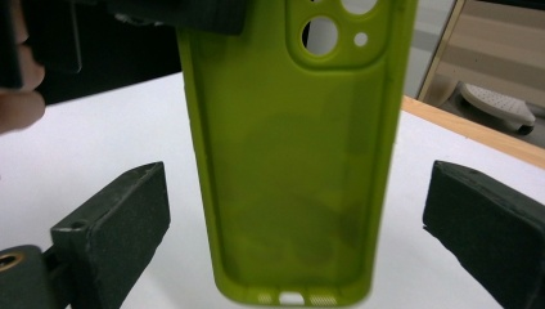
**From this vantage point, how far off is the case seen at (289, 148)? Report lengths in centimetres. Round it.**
10 centimetres.

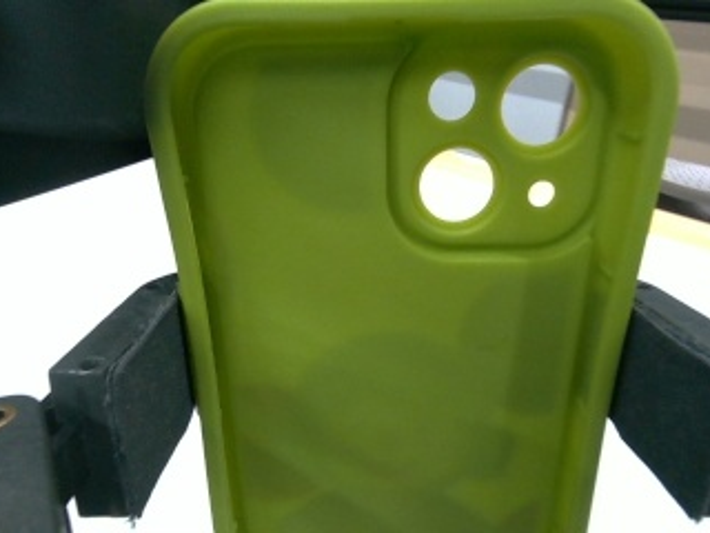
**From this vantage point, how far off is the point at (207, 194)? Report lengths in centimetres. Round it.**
7 centimetres.

